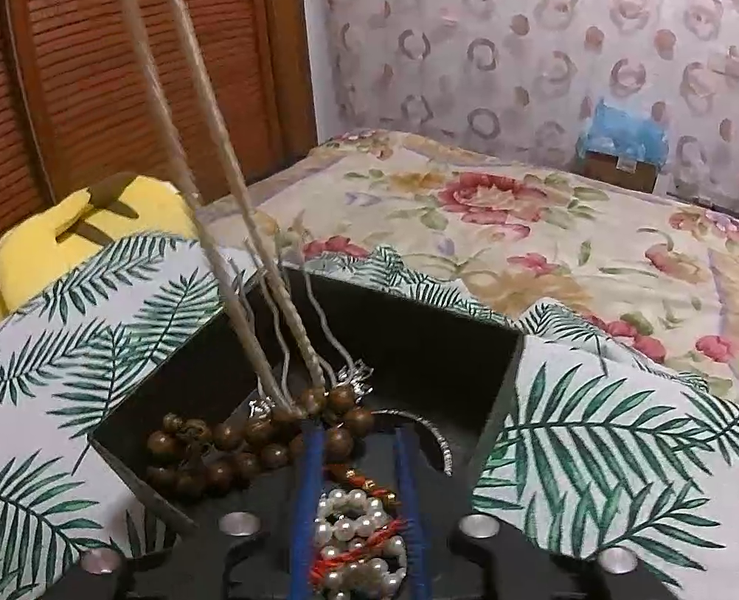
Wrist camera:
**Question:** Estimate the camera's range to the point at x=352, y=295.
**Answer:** ~20.8 centimeters

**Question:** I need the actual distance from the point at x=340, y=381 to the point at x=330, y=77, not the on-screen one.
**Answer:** ~224.2 centimeters

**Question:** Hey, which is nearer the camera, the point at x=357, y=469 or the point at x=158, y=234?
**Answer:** the point at x=357, y=469

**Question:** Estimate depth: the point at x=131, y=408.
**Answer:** ~16.0 centimeters

